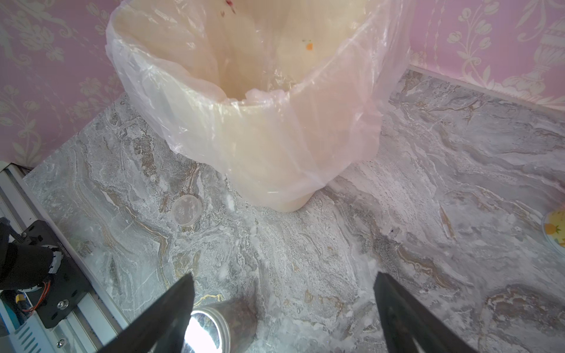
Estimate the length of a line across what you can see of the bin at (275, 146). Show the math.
Real span ~ 26.0 cm
Edge pixels: (134, 106), (385, 106)
Span in pixels = 385 - 134 = 251 px
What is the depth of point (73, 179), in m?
0.437
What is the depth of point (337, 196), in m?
0.359
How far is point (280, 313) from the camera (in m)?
0.294
